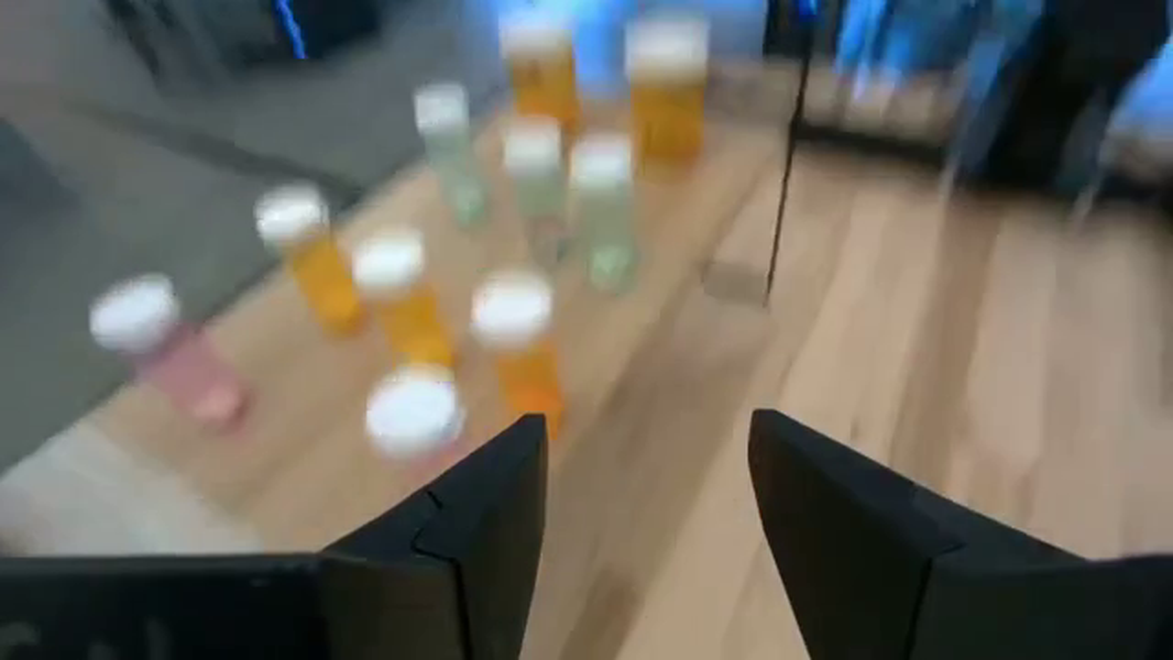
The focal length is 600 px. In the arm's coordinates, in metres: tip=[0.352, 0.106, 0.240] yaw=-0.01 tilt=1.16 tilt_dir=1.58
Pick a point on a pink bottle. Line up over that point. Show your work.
Pink bottle: at (140, 329)
Spot straight below the gripper: below the picture
Gap right in the picture ≈ -0.171 m
Gap up in the picture ≈ 0.084 m
Picture right, in the arm's axes = (cos(yaw), sin(yaw)) = (cos(-0.01), sin(-0.01)) = (1.000, -0.010)
Picture up, in the arm's axes = (-sin(yaw), cos(yaw)) = (0.010, 1.000)
Move = gap right · picture right + gap up · picture up = -0.171 · (1.000, -0.010) + 0.084 · (0.010, 1.000) = (-0.170, 0.086) m
New position = tip + move = (0.352, 0.106) + (-0.170, 0.086) = (0.182, 0.192) m
Length of the move = √((-0.170)² + 0.086²) = 0.191 m
Lined up before the move (within 0.02 m)? 0.191 ≥ 0.02, so no
